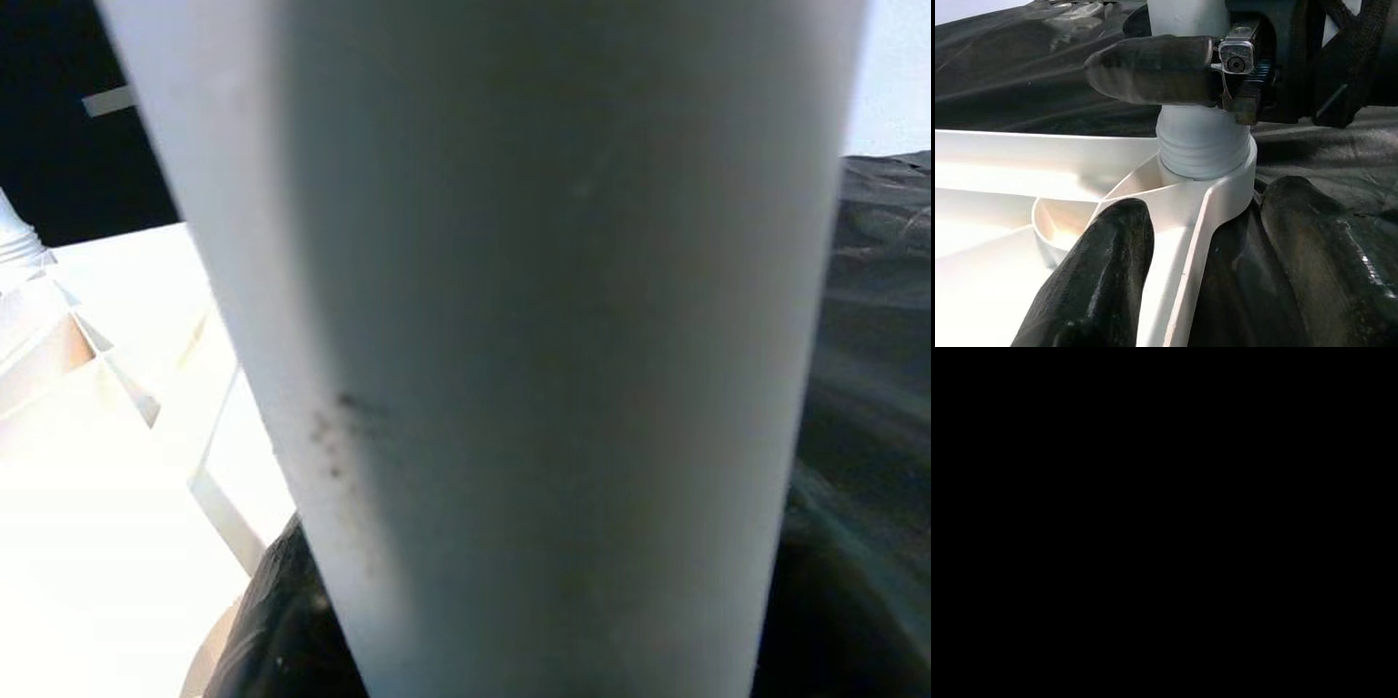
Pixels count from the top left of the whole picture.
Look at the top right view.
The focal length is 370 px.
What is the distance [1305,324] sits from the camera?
0.252 feet

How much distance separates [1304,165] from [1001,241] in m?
0.173

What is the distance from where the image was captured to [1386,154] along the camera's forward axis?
0.220m

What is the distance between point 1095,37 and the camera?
1.319 feet

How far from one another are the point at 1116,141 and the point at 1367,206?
14.2 centimetres

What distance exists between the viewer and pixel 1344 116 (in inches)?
5.15

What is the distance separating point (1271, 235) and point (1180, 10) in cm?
8.8

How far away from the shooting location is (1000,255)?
0.609 ft

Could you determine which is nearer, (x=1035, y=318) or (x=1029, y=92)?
(x=1035, y=318)

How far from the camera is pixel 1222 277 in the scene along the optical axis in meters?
0.174

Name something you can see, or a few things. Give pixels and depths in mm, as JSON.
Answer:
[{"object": "corner socket", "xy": [1207, 153], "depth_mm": 173}]

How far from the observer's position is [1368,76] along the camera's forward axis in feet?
0.402

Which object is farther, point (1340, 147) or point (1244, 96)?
point (1340, 147)

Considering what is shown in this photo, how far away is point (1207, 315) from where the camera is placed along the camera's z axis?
160mm

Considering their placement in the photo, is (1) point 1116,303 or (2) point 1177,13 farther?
(2) point 1177,13

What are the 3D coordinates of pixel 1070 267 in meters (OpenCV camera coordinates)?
(-0.017, 0.017, 0.067)

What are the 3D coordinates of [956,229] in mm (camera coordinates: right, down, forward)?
(-122, 32, 219)

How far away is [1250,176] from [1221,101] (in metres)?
0.064
